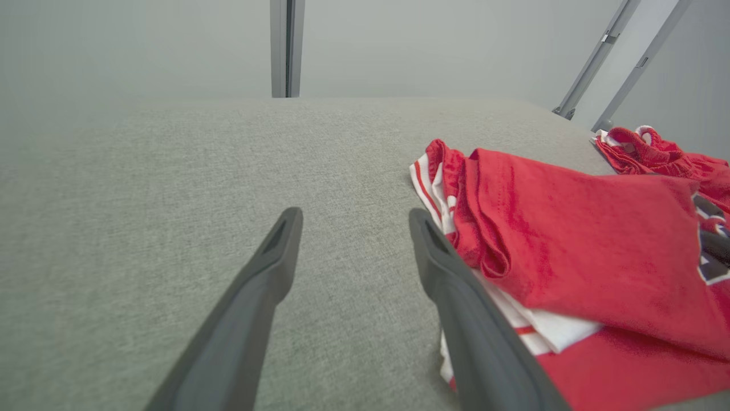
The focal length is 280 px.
What is the depth value of pixel (x=304, y=198), in metres? Round it. Leave out the unit.
0.18
Can you tell if pixel (x=619, y=27) is more than 0.6 metres away from the camera?
yes
Could you work out the distance between pixel (x=446, y=89) and pixel (x=483, y=354), in metres? Round it. Leave out the unit.
0.85
Distance between pixel (x=149, y=81) and pixel (x=619, y=27) please
Use metres. Round it. Leave out the unit.
1.35
What's the depth of pixel (x=64, y=95) in this frame, in metres? Round it. Leave out the unit.
0.45
